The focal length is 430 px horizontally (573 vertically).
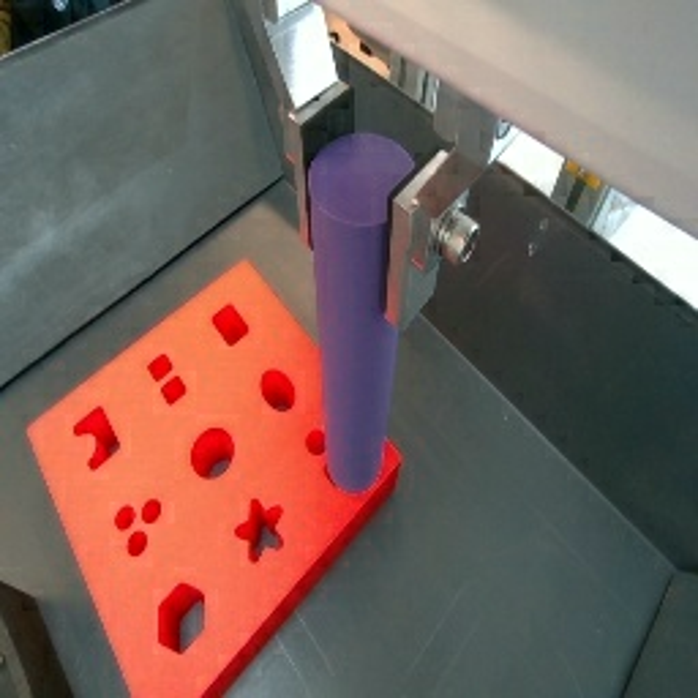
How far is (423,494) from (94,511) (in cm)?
27.4

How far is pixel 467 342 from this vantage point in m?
0.444

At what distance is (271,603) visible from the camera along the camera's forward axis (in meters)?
0.299

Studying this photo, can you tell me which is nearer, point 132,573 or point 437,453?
point 132,573

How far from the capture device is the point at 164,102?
49.3cm

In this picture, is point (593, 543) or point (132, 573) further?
point (593, 543)

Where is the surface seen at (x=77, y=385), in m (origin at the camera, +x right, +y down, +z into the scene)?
(-0.269, 0.028, 0.432)

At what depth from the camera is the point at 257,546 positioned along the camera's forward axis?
0.350 m

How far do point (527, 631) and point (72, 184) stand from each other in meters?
0.545

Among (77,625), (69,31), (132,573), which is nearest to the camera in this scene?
(132,573)

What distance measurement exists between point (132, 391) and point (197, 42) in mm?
332

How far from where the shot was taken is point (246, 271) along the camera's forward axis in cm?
43.5

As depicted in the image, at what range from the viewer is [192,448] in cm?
35.1

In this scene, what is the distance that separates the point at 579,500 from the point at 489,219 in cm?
20.8

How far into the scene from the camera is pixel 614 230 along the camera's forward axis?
1.306ft

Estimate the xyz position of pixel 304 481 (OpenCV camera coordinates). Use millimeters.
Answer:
(-30, 79, 339)

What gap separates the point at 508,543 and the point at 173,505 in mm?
282

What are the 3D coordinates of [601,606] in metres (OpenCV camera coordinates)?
(0.214, 0.159, 0.346)

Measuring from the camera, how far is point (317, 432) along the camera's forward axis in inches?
14.22

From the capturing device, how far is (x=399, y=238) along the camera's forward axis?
11.5cm

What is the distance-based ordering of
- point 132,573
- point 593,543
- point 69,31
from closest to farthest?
point 132,573 < point 593,543 < point 69,31

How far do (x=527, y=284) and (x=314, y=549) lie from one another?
0.812ft

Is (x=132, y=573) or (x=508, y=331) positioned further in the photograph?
(x=508, y=331)
